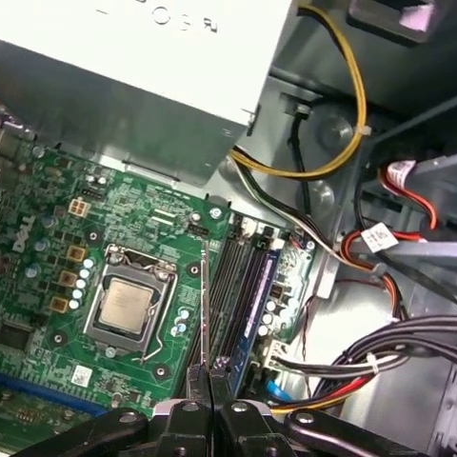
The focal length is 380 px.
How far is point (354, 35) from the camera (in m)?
0.205
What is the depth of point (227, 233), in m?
0.268
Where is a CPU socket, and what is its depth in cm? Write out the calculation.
Pixel: (138, 283)
Edges: (116, 350), (144, 254)
Span in the image = √((144 − 116)² + (350 − 254)²) = 100 px
Physical span ≈ 6.9 cm
Distance = focal length × physical span / span in the image = 380 × 6.9 / 100 = 26.2 cm
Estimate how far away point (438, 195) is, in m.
0.239
